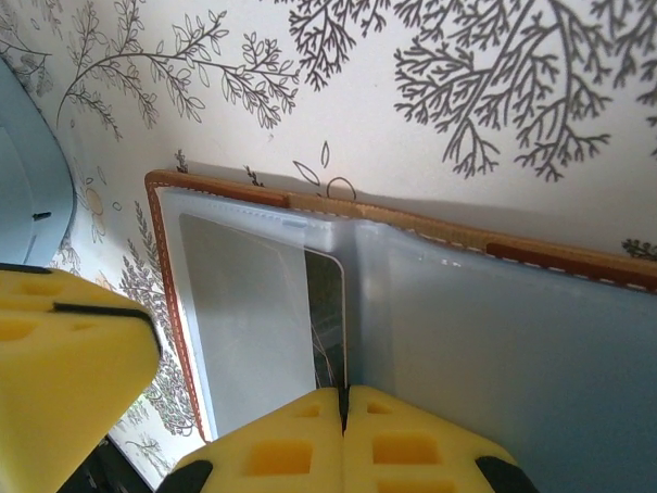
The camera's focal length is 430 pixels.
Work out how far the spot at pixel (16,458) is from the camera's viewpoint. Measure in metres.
0.078 metres, roughly.
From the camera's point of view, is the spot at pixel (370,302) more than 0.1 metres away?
nope
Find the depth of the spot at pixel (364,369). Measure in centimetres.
Around 9.2 centimetres.
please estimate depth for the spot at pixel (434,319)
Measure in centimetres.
About 7.6 centimetres.
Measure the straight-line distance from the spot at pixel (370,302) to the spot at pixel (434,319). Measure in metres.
0.014 metres
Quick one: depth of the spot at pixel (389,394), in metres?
0.089 metres, roughly.
